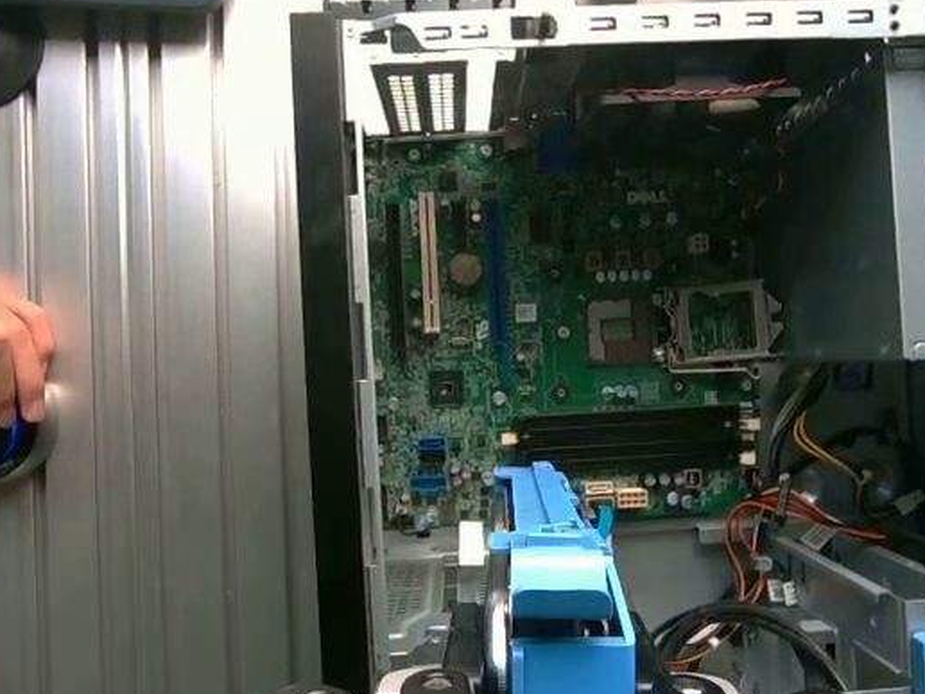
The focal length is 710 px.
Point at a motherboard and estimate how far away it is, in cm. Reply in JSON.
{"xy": [572, 318], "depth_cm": 44.6}
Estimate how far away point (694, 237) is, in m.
0.440
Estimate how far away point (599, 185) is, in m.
0.448
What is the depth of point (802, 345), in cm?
40.5
